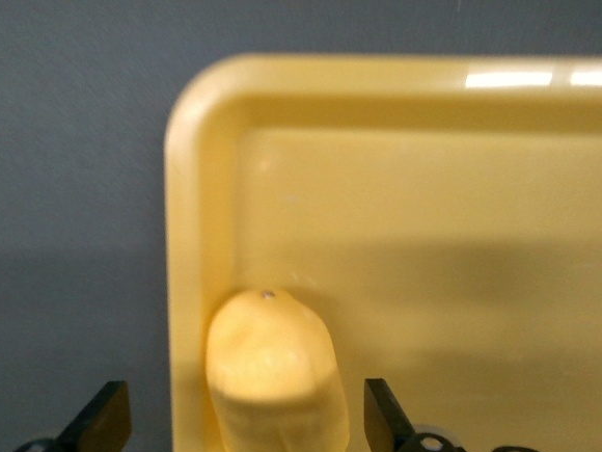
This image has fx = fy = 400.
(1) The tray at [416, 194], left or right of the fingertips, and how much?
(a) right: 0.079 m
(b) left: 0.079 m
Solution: (a)
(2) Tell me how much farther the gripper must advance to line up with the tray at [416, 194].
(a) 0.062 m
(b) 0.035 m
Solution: (b)
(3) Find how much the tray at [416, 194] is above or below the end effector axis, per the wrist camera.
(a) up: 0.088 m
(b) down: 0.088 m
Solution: (a)
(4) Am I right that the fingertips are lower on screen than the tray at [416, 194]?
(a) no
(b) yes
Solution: (b)
